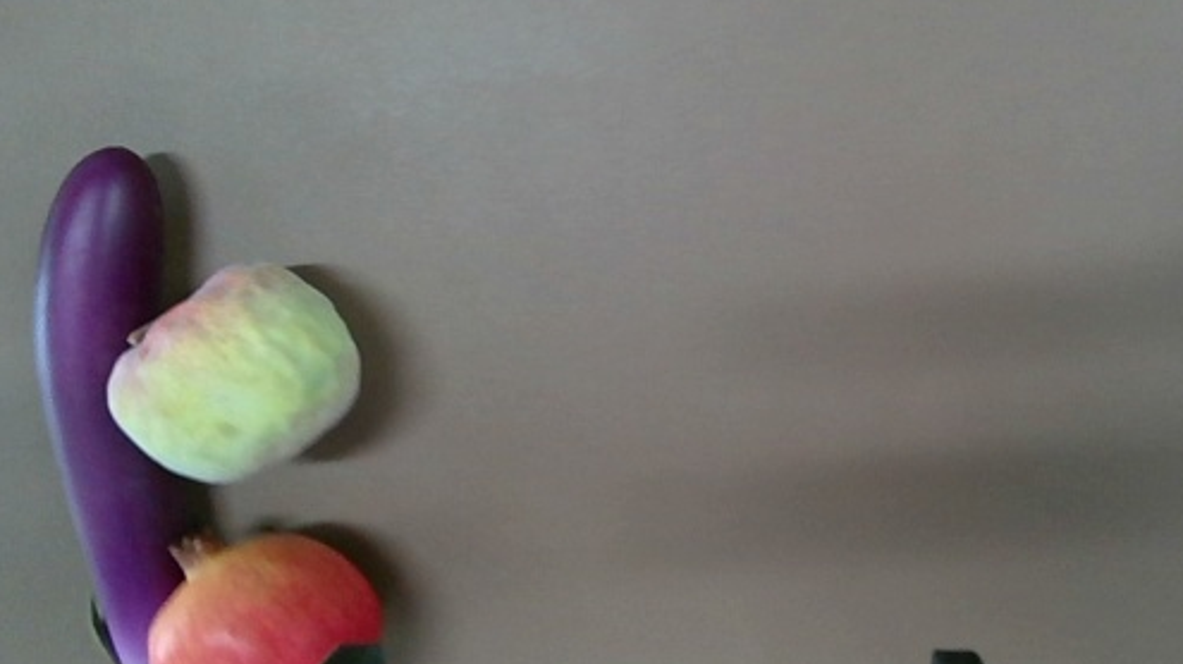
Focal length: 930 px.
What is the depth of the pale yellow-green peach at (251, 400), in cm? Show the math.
Physical size ≈ 6.4 cm
Edges: (181, 304), (293, 456)
Size in the image = √((293 - 181)² + (456 - 304)²) = 189 px
Distance from the camera = focal length × physical size / size in the image = 930 × 6.4 / 189 = 31.5 cm
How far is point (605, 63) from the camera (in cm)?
34.3
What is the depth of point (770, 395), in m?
0.361
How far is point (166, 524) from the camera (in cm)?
36.2
